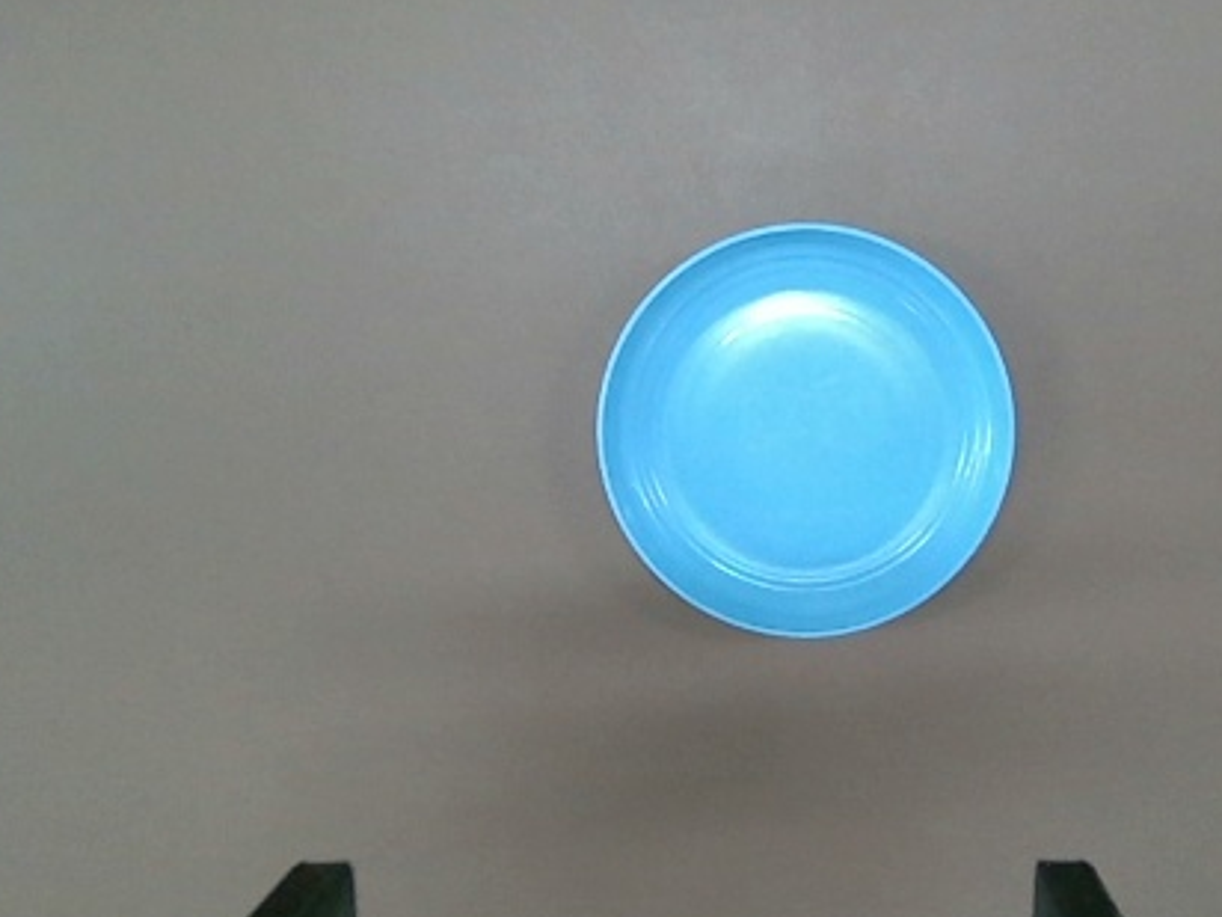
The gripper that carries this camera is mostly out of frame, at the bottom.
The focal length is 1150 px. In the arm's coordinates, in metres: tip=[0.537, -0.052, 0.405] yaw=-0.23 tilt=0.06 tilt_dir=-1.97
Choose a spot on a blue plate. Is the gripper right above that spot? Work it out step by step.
Blue plate: pixel (805, 408)
Going straight down, the gripper lands at: (759, 458)
Offset right in the image ≈ 0.023 m
Offset up in the image ≈ 0.024 m
Image right, in the arm's axes = (cos(yaw), sin(yaw)) = (cos(-0.23), sin(-0.23)) = (0.974, -0.228)
Image up, in the arm's axes = (-sin(yaw), cos(yaw)) = (0.228, 0.974)
Move = offset right × image right + offset up × image up = 0.023 × (0.974, -0.228) + 0.024 × (0.228, 0.974) = (0.028, 0.018) m
Goal = tip + move = (0.537, -0.052) + (0.028, 0.018) = (0.565, -0.034) m
Length of the move = √(0.028² + 0.018²) = 0.033 m
Lined up (within 0.02 m)? 0.033 ≥ 0.02, so no
